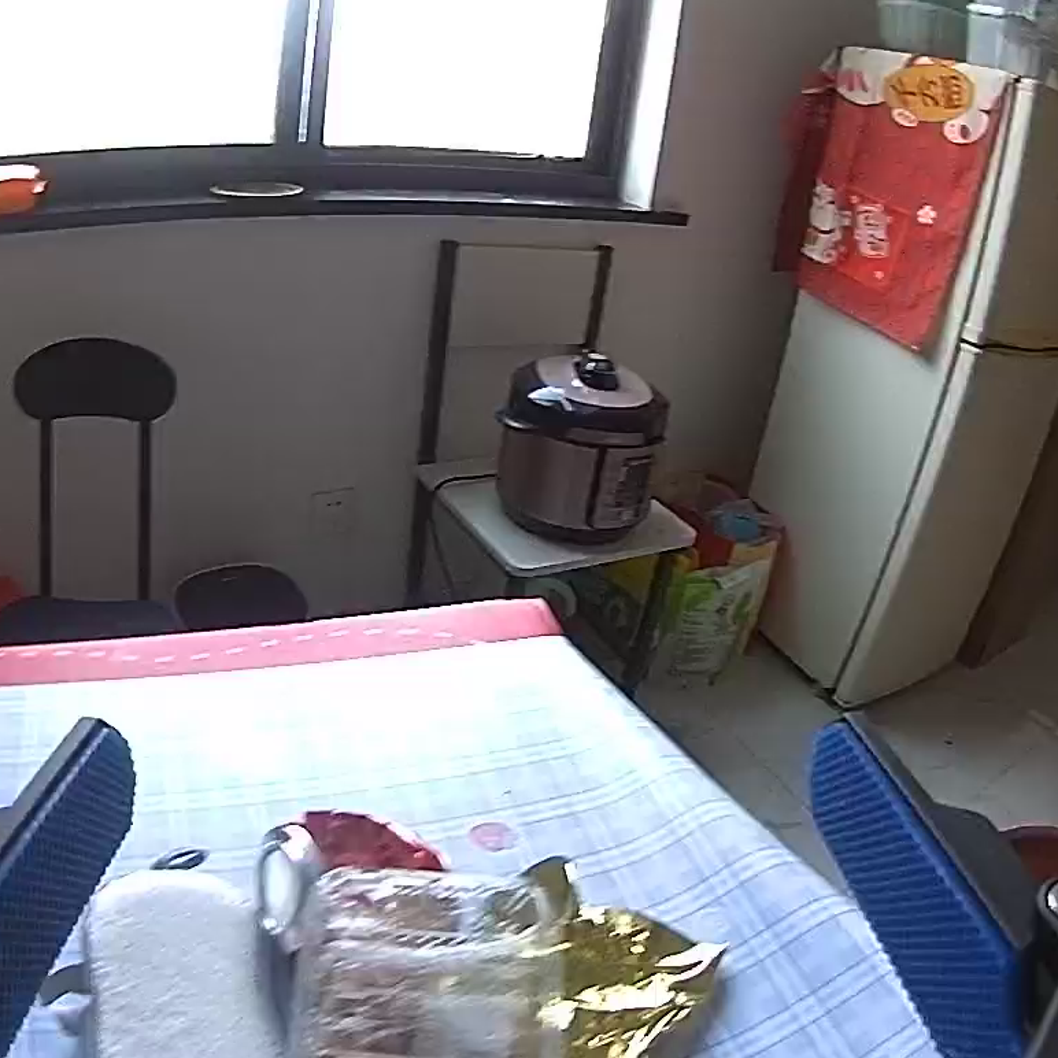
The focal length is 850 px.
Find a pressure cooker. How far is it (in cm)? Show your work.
Position in the image: (583, 450)
Edge pixels: (557, 541), (598, 351)
Apparent span = sqrt((598 - 557)^2 + (541 - 351)^2) = 194 px
Physical span ≈ 32.0 cm
Depth = focal length * physical span / apparent span = 850 * 32.0 / 194 = 140.2 cm
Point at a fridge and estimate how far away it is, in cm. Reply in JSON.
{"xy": [925, 381], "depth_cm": 141.9}
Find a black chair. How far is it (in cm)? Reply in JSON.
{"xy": [96, 381], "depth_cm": 107.9}
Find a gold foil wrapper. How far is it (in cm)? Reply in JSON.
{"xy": [631, 984], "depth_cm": 39.4}
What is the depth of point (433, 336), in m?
1.507
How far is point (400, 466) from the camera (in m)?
1.618
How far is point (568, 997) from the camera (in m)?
0.387
